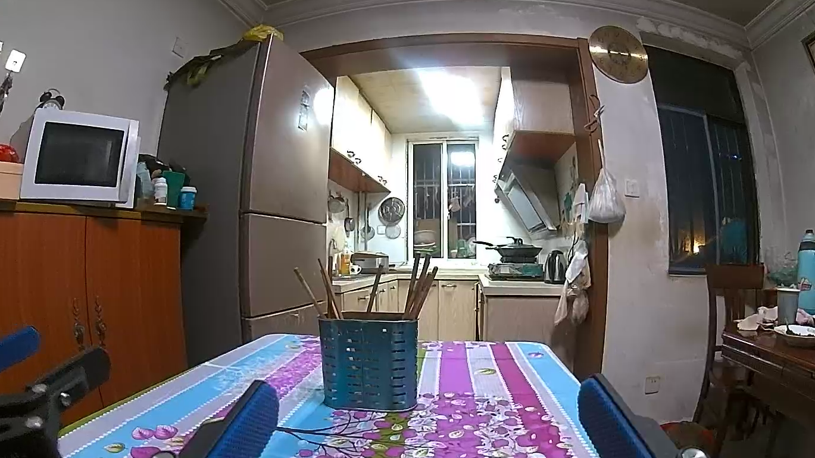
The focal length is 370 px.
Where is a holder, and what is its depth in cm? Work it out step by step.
Position in the image: (369, 364)
Opposite edges: (322, 361), (416, 361)
Size in the image = 416 - 322 = 94 px
Real size ~ 14.3 cm
Distance from the camera = focal length * real size / size in the image = 370 * 14.3 / 94 = 56.3 cm
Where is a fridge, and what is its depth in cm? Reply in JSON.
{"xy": [249, 185], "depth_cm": 109.1}
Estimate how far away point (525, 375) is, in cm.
68.9
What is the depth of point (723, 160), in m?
1.58
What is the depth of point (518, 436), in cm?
44.1
